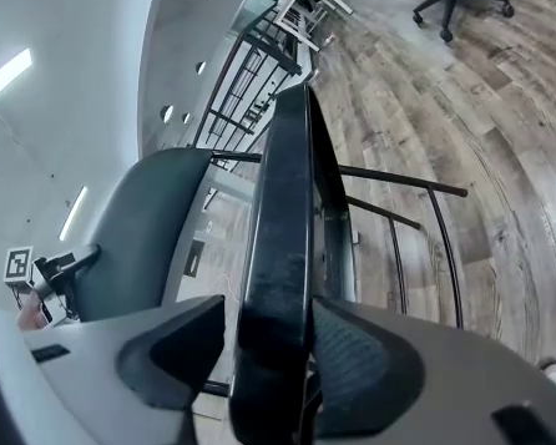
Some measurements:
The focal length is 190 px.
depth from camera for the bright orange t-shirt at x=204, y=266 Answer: Not in the image.
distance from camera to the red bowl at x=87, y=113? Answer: No red bowl visible.
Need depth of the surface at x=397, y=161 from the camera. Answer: 77.5 cm.
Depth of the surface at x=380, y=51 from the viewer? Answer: 98.5 cm.
